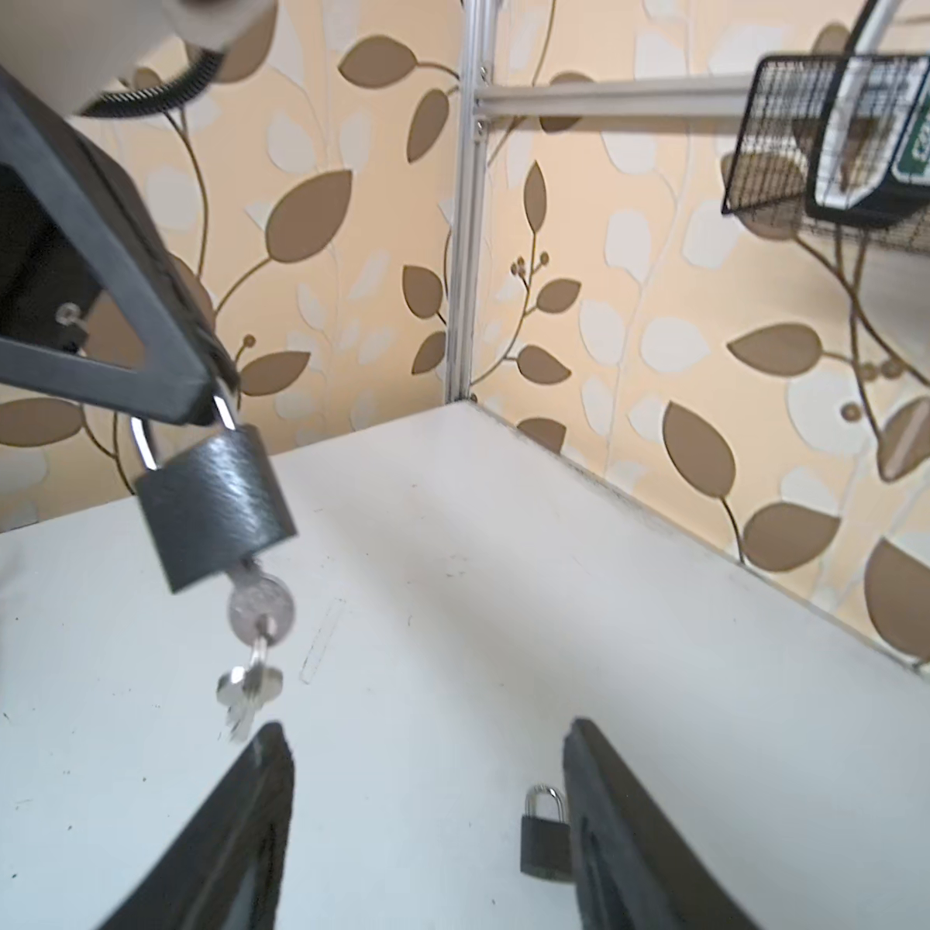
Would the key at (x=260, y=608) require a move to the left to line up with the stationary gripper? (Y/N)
N
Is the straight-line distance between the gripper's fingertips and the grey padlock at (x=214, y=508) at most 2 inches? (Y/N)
N
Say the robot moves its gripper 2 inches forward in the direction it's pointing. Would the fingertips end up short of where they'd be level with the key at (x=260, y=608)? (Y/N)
N
